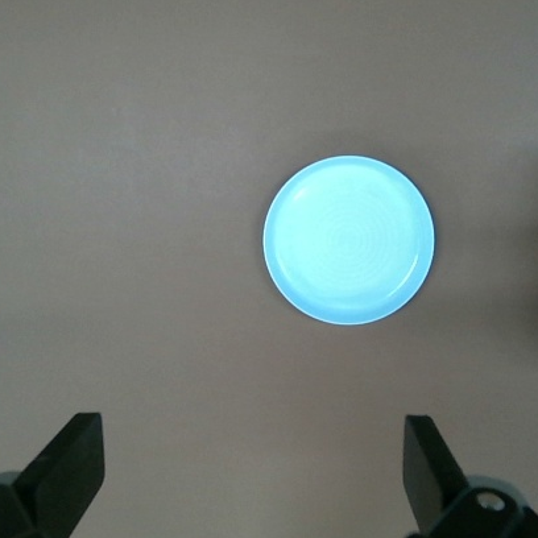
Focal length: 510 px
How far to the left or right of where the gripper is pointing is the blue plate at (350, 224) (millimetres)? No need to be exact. Right: 82mm
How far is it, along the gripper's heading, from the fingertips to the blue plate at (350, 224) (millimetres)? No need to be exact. 415mm
